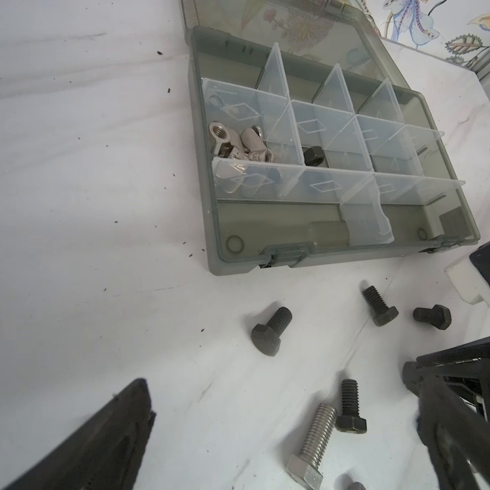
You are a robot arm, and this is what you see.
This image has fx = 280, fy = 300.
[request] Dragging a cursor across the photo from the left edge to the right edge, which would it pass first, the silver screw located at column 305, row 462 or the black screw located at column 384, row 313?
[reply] The silver screw.
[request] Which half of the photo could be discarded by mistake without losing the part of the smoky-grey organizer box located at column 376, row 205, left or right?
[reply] Left.
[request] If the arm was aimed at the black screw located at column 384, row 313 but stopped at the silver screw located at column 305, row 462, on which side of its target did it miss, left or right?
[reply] Left.
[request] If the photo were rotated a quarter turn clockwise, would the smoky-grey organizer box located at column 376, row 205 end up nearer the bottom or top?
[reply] Bottom.
